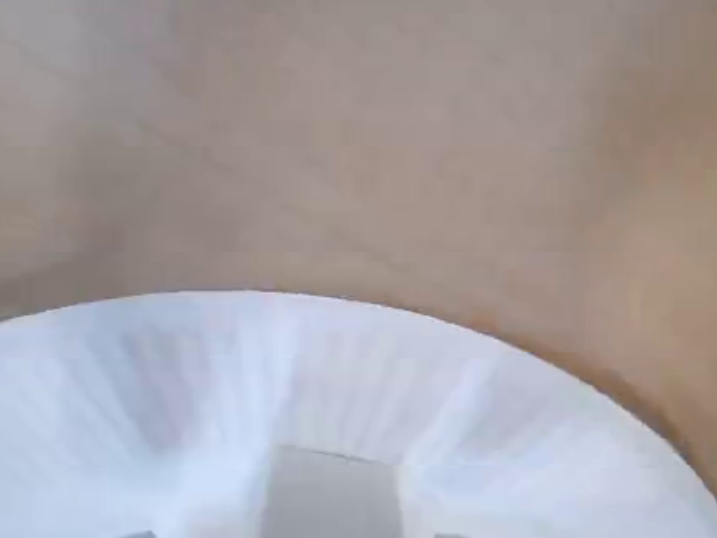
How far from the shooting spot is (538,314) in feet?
0.37

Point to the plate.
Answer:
(7,422)

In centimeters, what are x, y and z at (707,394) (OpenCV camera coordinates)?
(7.0, 2.6, 12.3)

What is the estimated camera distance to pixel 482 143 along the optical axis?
0.10m

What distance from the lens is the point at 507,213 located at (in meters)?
0.10

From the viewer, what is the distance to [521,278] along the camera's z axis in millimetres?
109

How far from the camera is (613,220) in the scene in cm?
10.8

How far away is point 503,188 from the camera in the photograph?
0.10 m

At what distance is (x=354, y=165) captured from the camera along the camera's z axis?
0.321 feet

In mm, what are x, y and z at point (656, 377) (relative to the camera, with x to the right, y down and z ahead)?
(58, 22, 120)

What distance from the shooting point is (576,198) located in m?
0.11
